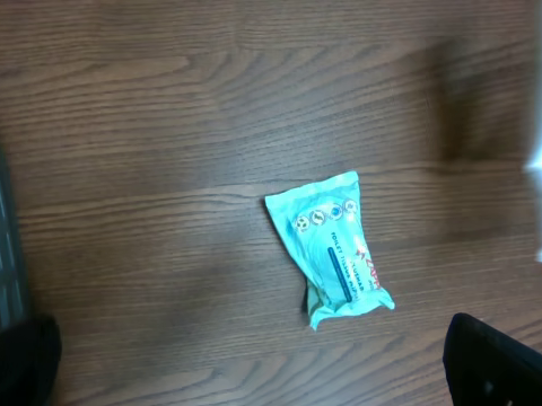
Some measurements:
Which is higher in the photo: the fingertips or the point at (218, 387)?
the fingertips
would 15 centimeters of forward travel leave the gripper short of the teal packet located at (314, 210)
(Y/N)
Y
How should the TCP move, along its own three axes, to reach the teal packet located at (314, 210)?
60 millimeters to the right, 76 millimeters down, 220 millimeters forward
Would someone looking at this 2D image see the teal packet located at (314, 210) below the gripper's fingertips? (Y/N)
N
